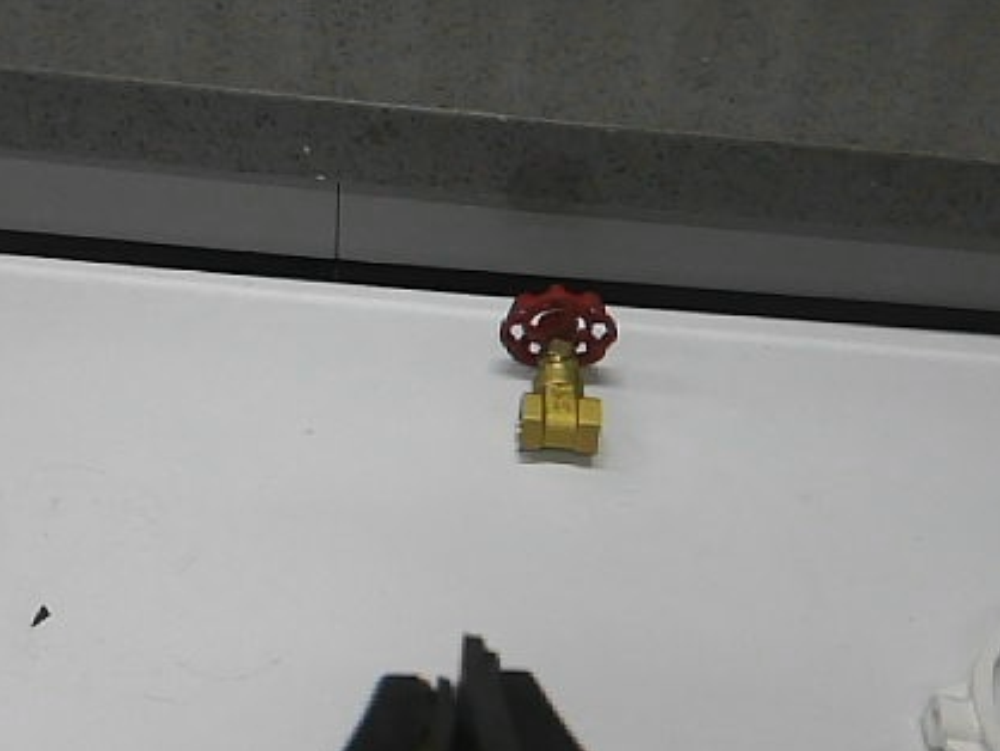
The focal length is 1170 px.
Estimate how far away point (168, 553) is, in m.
0.45
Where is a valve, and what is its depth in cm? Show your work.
Position in the image: (558, 331)
Edges: (553, 447), (560, 284)
Apparent span = √((560 - 553)² + (447 - 284)²) = 163 px
True span ≈ 7.4 cm
Depth = focal length × true span / apparent span = 1170 × 7.4 / 163 = 53.1 cm
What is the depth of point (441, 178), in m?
0.55
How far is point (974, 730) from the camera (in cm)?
39.6
